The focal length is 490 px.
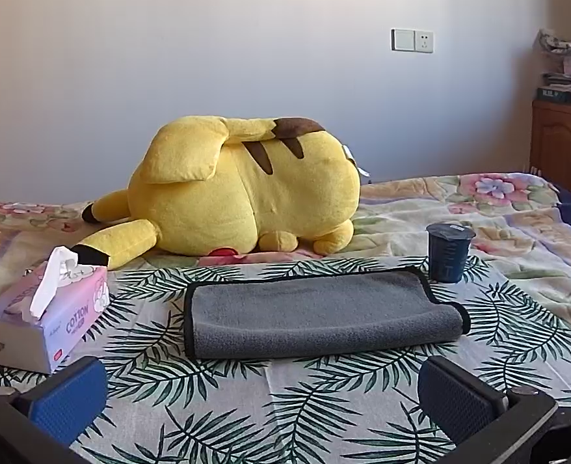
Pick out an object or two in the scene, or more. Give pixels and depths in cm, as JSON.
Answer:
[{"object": "palm-leaf cloth", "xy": [234, 421], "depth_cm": 35.7}, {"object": "yellow plush toy", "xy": [242, 194], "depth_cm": 75.0}, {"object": "grey towel", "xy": [319, 313], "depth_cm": 51.7}, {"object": "pink tissue box", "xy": [45, 322], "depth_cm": 39.4}, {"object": "dark blue cup", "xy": [449, 251], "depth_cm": 60.6}]

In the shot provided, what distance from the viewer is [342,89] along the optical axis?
1730 mm

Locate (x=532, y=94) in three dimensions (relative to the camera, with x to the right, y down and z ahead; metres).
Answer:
(1.052, -0.587, 1.808)

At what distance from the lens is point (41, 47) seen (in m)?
1.532

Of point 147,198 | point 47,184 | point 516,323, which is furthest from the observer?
point 47,184

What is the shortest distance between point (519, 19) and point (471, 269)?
5.150ft

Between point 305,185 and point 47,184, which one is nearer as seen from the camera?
point 305,185

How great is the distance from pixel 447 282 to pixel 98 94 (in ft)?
4.785

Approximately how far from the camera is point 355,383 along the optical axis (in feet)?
1.341

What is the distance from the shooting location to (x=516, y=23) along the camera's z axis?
5.610 feet

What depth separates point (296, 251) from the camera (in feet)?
2.560

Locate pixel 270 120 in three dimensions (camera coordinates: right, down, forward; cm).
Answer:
(-2.4, -18.2, 78.0)

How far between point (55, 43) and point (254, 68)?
746mm

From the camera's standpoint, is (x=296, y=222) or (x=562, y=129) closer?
(x=296, y=222)

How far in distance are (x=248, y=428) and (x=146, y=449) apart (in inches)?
3.16

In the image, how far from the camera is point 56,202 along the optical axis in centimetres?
172.4

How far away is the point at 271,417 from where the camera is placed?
364 mm

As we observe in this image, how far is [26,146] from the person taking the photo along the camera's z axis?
1.638 m
